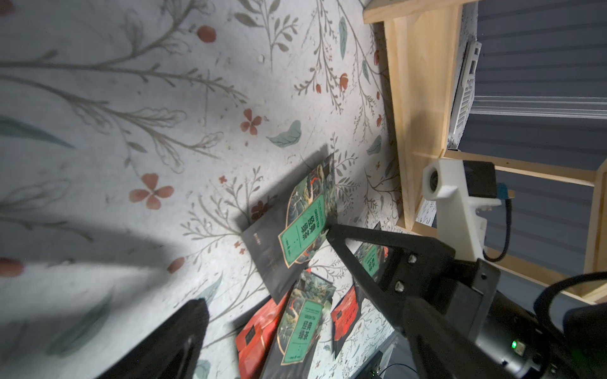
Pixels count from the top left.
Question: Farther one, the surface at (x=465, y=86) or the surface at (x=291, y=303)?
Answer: the surface at (x=465, y=86)

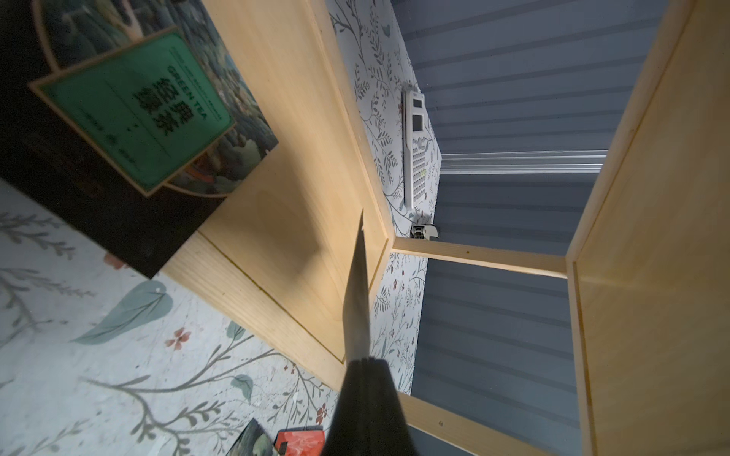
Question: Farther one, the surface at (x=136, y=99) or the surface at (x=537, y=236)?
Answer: the surface at (x=537, y=236)

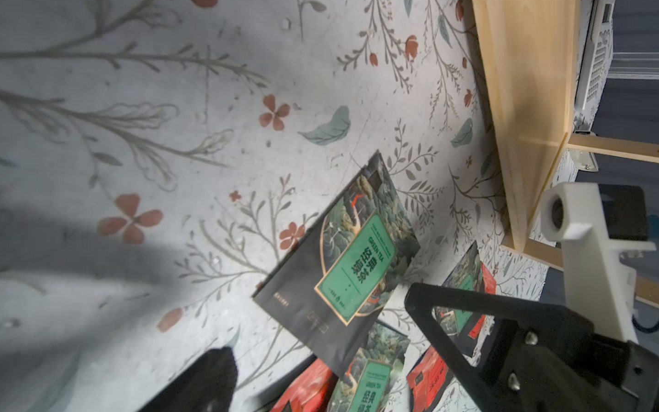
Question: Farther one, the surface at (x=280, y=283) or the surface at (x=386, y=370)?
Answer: the surface at (x=386, y=370)

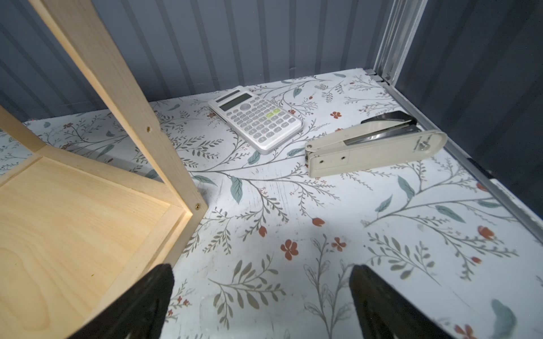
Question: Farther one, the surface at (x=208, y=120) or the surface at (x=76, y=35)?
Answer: the surface at (x=208, y=120)

